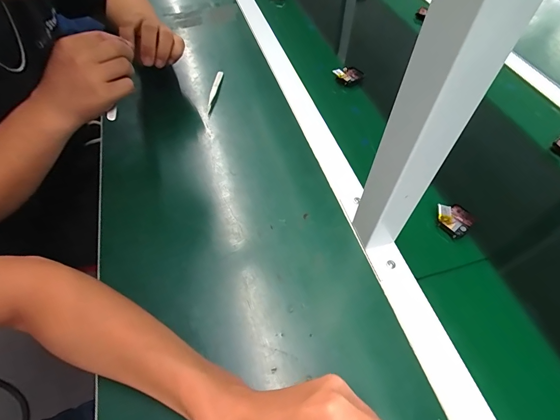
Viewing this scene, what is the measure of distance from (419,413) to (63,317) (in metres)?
0.326

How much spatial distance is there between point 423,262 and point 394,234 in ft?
0.162

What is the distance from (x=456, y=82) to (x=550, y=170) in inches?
20.29

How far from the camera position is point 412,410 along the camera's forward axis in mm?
285

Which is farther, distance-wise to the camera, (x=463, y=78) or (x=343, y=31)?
(x=343, y=31)

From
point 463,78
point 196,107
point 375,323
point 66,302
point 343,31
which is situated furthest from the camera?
point 343,31

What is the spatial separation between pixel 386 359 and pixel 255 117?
381 millimetres

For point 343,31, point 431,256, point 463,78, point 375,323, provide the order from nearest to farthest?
point 463,78
point 375,323
point 431,256
point 343,31

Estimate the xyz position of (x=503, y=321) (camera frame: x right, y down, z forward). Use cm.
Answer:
(23.5, 11.7, 32.8)

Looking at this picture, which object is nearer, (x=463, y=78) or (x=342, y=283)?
(x=463, y=78)

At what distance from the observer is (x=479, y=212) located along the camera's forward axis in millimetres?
644

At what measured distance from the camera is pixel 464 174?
660mm

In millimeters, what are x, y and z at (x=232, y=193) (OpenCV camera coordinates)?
(-63, -21, 424)

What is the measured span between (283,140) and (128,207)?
233mm

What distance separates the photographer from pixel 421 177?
27.7cm

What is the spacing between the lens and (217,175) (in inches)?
17.38

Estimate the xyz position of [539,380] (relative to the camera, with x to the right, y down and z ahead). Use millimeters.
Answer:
(245, 161, 294)

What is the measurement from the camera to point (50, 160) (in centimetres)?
40.6

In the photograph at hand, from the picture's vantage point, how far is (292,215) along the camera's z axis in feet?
1.324

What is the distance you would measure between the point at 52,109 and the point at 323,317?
0.388 metres

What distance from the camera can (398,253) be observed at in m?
0.373

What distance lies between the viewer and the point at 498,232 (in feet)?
2.088
